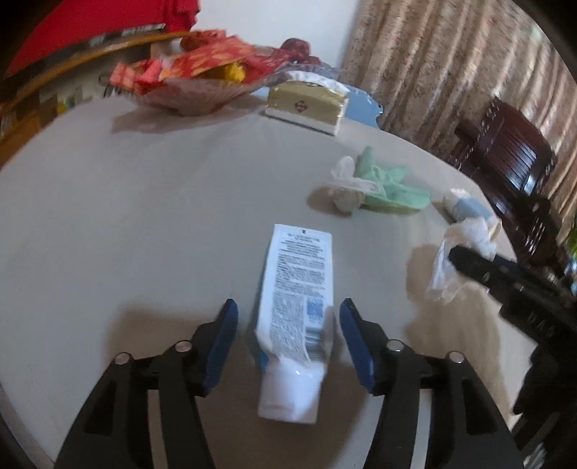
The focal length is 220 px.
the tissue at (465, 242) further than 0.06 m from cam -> yes
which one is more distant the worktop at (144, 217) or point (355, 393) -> the worktop at (144, 217)
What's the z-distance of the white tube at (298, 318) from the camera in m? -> approximately 0.122 m
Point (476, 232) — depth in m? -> approximately 0.119 m
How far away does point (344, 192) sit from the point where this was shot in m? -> approximately 0.171 m
